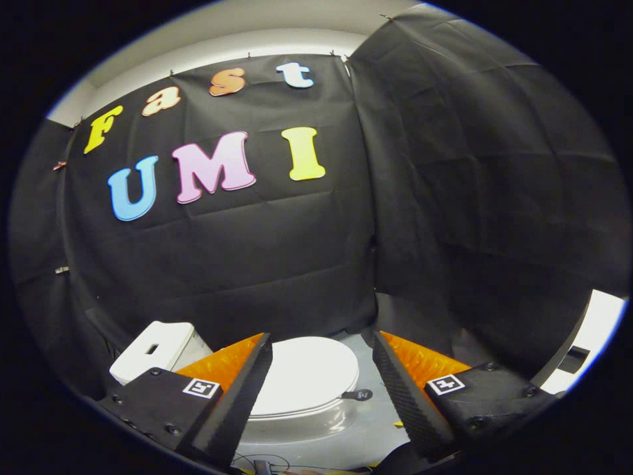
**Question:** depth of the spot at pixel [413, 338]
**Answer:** About 918 mm

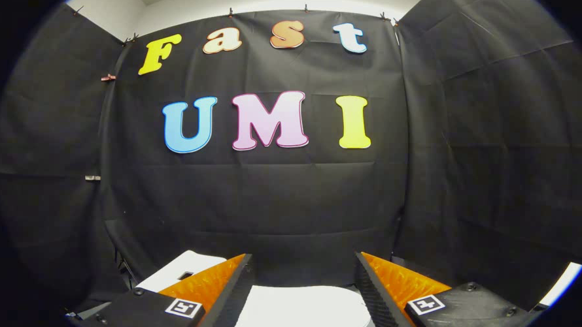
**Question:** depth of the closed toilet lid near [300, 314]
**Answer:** About 477 mm

